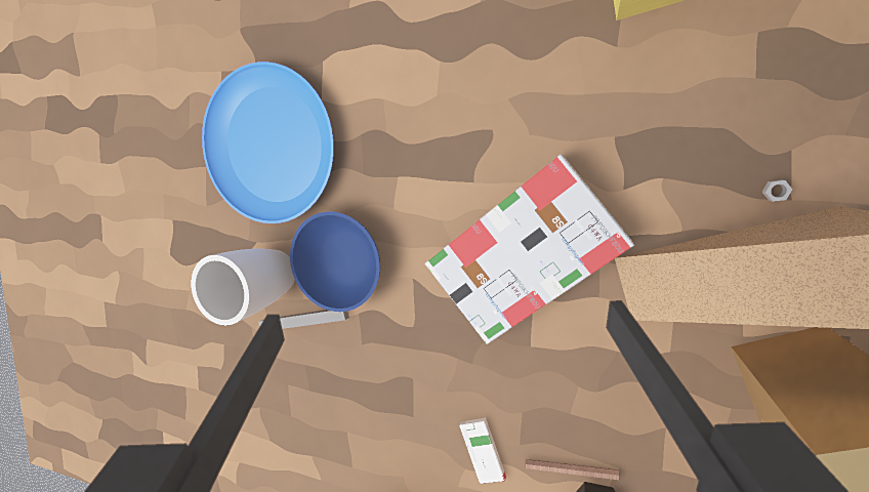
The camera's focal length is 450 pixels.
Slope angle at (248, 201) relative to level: 28 degrees
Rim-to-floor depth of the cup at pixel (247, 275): 7.2 cm
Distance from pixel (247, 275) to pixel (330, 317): 8.9 cm
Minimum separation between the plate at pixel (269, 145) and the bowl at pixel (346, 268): 1.2 cm
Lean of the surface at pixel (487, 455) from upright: 90 degrees
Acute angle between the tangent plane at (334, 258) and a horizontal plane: 0 degrees
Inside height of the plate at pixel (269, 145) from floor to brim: 1.2 cm
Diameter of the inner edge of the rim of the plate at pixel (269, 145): 13.7 cm
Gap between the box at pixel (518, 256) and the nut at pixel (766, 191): 8.6 cm
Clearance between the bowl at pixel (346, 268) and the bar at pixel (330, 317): 1.2 cm
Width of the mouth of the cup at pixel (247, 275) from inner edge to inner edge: 5.1 cm
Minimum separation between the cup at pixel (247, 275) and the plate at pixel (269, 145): 2.4 cm
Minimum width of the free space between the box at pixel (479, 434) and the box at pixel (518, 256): 8.0 cm
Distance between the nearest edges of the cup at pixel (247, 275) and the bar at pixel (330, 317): 2.2 cm
